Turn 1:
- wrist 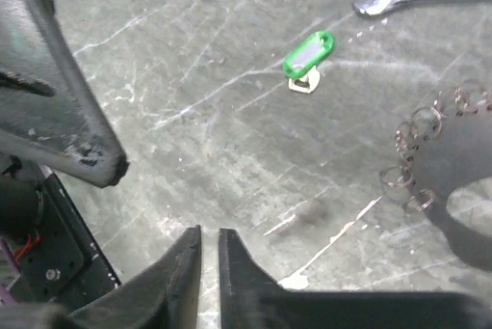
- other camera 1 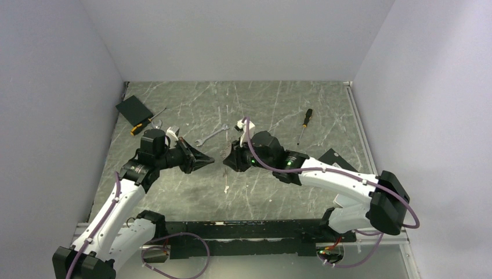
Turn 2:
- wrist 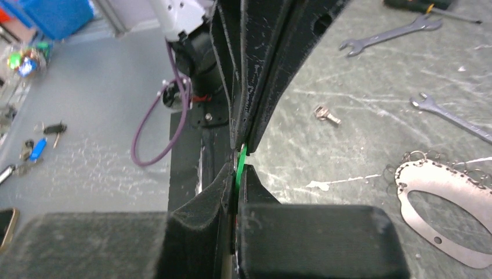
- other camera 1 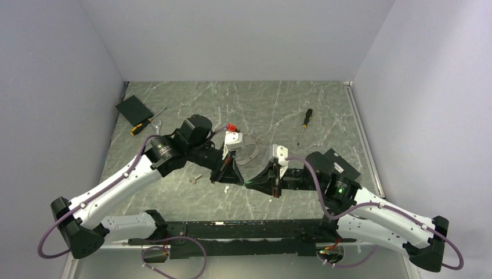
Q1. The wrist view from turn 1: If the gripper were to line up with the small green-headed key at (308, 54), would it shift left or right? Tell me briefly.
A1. Right, judging by the image.

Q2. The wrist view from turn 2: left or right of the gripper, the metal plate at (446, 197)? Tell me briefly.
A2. Looks like right.

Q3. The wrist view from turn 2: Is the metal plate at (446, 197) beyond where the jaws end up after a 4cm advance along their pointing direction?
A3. yes

